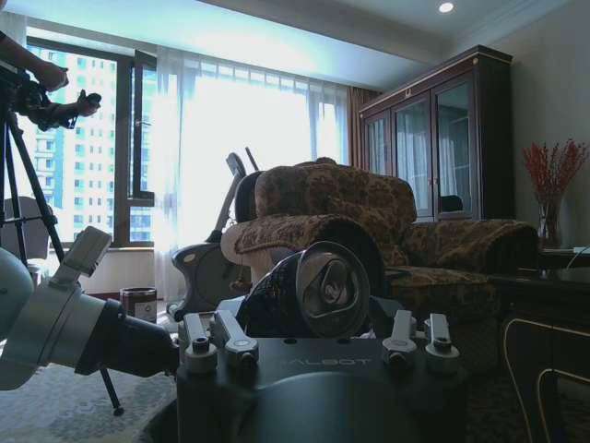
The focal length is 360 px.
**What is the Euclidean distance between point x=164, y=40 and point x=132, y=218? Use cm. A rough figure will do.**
158 centimeters.

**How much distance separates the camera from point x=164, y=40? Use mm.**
3063 millimeters.

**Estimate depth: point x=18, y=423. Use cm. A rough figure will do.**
107 centimeters.

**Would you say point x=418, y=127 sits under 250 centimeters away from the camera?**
No.

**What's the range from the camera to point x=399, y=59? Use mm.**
3320 millimeters.

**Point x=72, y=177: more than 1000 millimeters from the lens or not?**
Yes.

